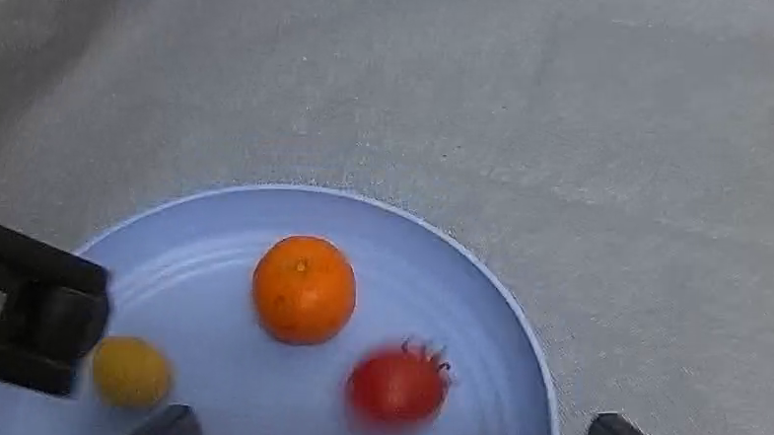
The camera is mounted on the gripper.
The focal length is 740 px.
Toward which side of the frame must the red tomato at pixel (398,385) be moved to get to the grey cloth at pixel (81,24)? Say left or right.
left
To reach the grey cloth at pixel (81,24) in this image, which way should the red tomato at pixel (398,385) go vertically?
up
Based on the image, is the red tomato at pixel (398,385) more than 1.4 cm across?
yes
